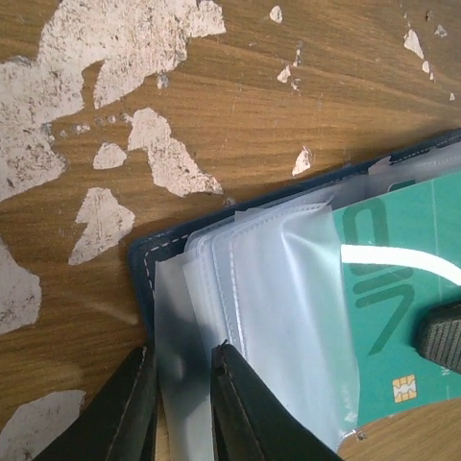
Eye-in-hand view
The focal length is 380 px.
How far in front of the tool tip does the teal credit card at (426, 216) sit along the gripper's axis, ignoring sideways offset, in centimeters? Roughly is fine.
3

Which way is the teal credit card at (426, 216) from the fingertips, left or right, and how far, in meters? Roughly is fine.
right: 0.07

